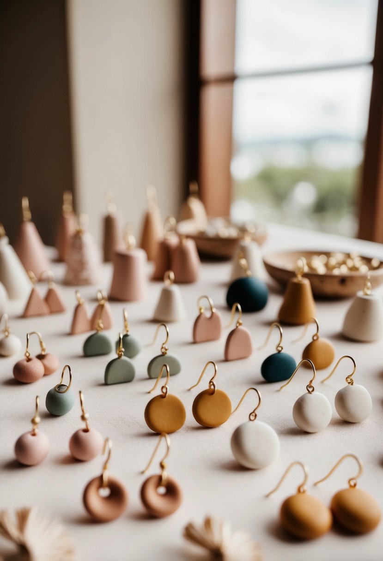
How far does the gray green round earring at pixel (60, 396) extend at its longest? Report lengths in metres. Leave out the unit.
Answer:
0.024
Depth reading at the gray green round earring at pixel (60, 396)? Report lengths in metres. Leave out the unit.
Answer:
0.353
Can u tell how long the terracotta donut earring at pixel (100, 490) is
Report lengths in metres. Leave out the unit.
Answer:
0.032
